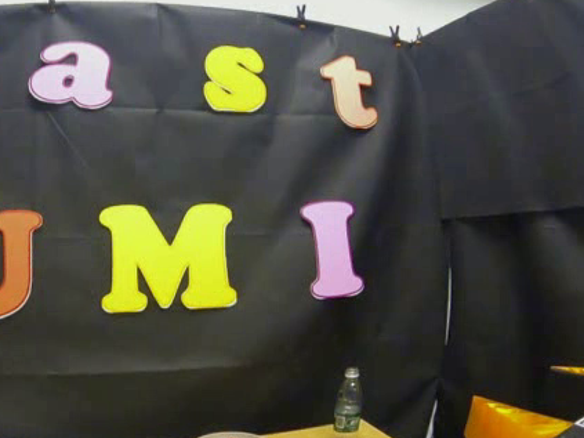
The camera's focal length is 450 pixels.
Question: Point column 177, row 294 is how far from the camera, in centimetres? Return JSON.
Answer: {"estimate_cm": 104.6}

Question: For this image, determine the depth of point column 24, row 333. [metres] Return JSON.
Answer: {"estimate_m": 0.848}

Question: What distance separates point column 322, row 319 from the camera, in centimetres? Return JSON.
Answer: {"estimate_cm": 114.9}

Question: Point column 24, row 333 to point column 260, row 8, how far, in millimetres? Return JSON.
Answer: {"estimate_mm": 1314}

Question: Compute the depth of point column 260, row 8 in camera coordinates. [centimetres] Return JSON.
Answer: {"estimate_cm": 132.0}

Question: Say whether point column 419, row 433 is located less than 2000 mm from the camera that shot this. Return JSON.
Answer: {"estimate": true}

